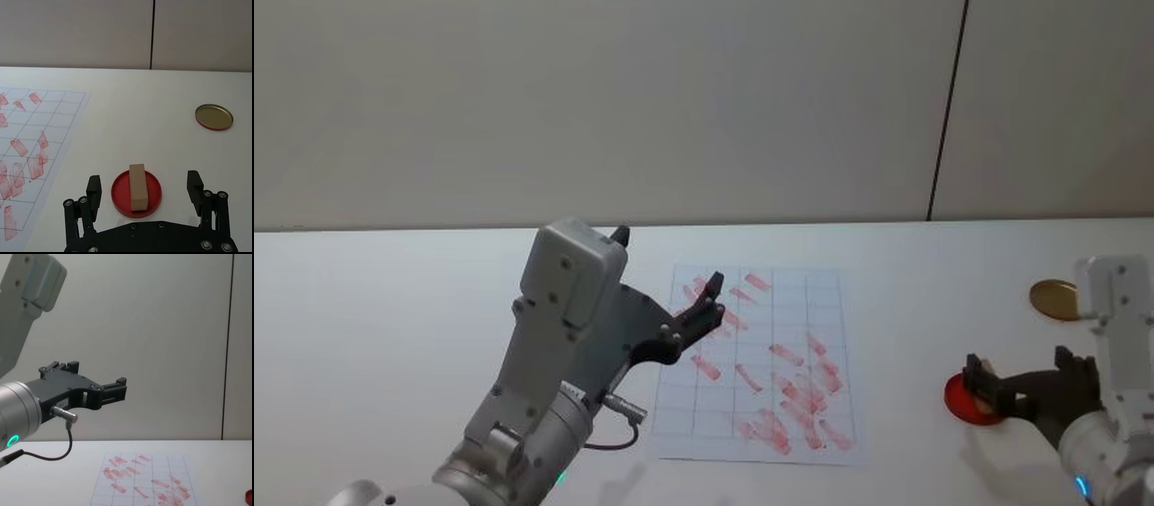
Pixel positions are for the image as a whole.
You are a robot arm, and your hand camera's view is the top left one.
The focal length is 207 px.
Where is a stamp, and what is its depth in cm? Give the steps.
Pixel: (138, 186)
Edge pixels: (137, 164), (140, 210)
Size in the image = sqrt((140 - 137)**2 + (210 - 164)**2) = 46 px
Real size ~ 5.9 cm
Distance = focal length * real size / size in the image = 207 * 5.9 / 46 = 26.6 cm
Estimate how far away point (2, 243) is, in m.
0.25
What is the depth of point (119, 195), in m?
0.29
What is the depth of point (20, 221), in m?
0.26
